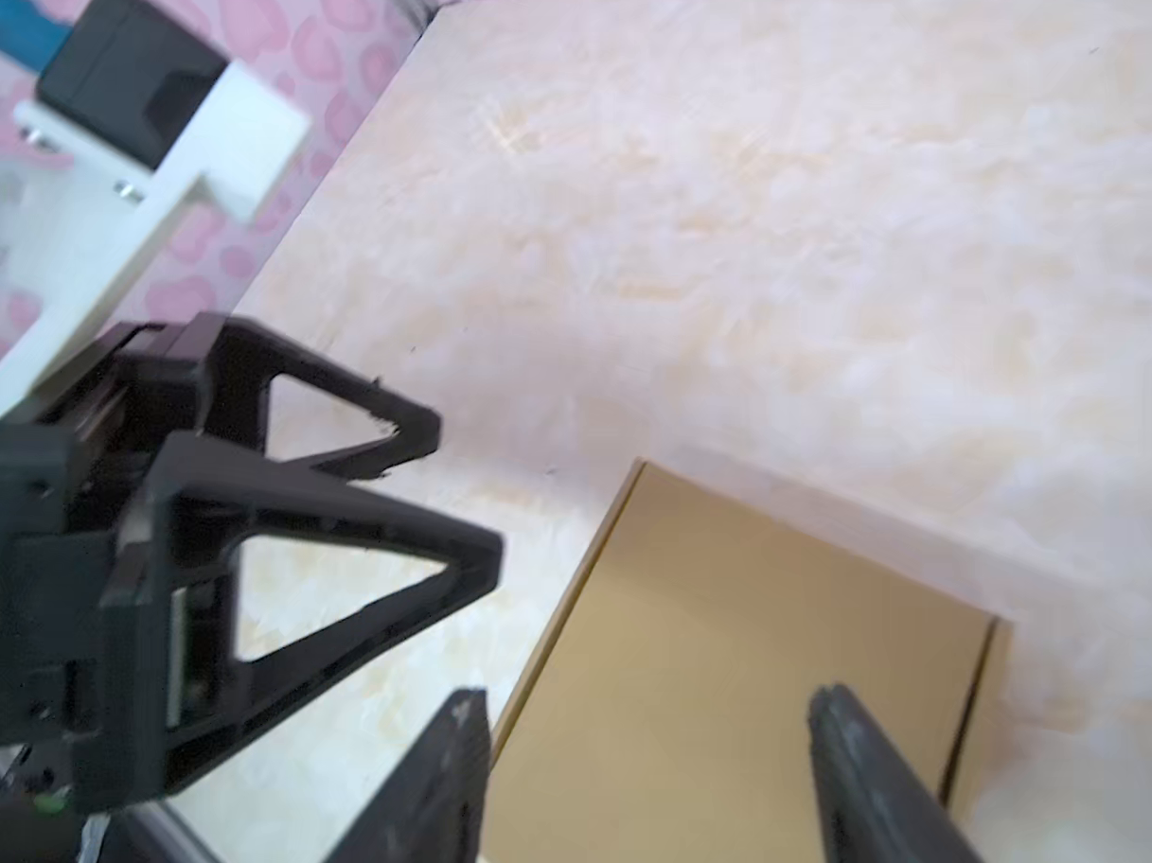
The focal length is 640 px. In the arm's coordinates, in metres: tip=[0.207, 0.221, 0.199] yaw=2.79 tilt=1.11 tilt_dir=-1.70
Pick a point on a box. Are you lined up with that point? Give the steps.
Box: at (652, 817)
Going straight down, the gripper lands at: (853, 790)
Error right in the image ≈ -0.061 m
Error up in the image ≈ -0.008 m
Image right, in the arm's axes = (cos(yaw), sin(yaw)) = (cos(2.79), sin(2.79)) = (-0.939, 0.344)
Image up, in the arm's axes = (-sin(yaw), cos(yaw)) = (-0.344, -0.939)
Move = error right · image right + error up · image up = -0.061 · (-0.939, 0.344) + (-0.008) · (-0.344, -0.939) = (0.060, -0.013) m
Target = tip + move = (0.207, 0.221) + (0.060, -0.013) = (0.267, 0.208) m
Length of the move = √(0.060² + (-0.013)²) = 0.061 m
Lined up (within 0.02 m)? 0.061 ≥ 0.02, so no
